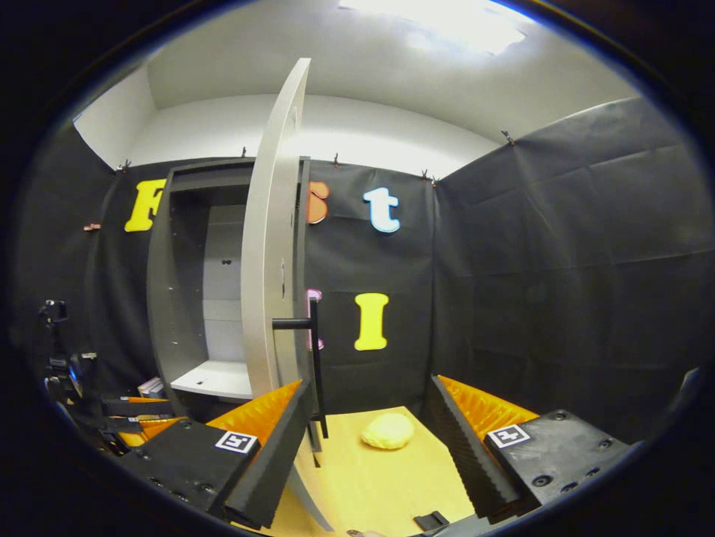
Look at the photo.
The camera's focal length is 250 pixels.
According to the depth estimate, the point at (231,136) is 1082 mm from the camera.
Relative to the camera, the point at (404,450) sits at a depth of 536 mm.
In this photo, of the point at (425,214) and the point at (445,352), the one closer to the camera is the point at (445,352).
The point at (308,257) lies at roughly 1078 mm from the camera.
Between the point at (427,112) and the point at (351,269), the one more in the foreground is the point at (351,269).
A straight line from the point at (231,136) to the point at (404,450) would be 1883 mm long.
